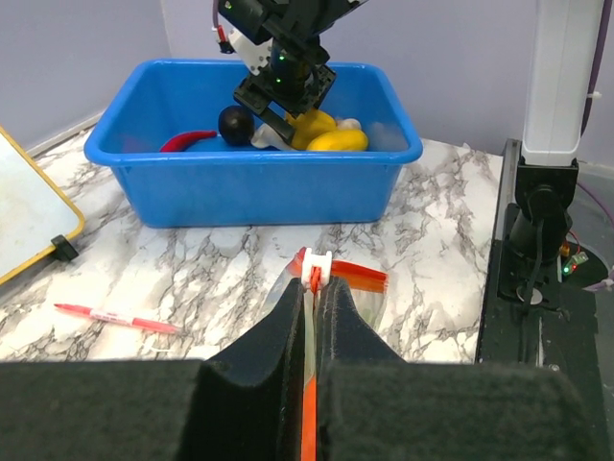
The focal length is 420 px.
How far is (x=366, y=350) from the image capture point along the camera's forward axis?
82mm

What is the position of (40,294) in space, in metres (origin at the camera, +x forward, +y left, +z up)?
(0.478, 0.294, -0.071)

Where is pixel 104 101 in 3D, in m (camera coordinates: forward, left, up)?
(0.831, 0.390, 0.249)

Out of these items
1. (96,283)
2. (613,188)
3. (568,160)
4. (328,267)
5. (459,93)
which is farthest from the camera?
(459,93)

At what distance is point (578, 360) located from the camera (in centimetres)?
41.2

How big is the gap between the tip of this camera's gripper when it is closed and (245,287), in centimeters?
35.2

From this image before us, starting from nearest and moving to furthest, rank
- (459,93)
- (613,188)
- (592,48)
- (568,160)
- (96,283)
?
(592,48) < (568,160) < (96,283) < (613,188) < (459,93)

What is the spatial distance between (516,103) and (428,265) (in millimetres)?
402

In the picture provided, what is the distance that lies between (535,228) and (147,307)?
1.482 feet

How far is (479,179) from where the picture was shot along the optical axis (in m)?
0.675

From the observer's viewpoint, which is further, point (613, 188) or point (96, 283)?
point (613, 188)

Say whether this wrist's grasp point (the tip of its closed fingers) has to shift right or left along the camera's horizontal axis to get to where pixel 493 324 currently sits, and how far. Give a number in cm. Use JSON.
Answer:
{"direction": "right", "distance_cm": 20.6}

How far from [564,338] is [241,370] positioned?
0.475 meters

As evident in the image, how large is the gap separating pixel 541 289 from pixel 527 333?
2.78 inches

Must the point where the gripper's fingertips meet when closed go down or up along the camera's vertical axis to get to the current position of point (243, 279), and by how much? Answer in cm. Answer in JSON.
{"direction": "down", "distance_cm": 3.7}

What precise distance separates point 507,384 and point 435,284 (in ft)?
1.607

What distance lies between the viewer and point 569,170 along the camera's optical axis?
0.420 metres

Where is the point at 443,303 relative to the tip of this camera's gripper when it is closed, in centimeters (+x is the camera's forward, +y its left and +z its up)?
(32.6, -15.6, -6.4)

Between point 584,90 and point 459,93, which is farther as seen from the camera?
point 459,93

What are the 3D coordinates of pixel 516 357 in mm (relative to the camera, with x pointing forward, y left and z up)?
(420, -222, -134)

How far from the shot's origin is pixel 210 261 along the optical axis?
520mm

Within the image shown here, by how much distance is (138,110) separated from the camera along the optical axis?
61.1 cm

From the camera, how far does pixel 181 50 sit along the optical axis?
0.956 m

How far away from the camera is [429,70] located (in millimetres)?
751

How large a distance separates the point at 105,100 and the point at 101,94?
0.015 m

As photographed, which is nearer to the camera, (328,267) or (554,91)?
(328,267)

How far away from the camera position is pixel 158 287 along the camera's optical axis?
1.602 ft
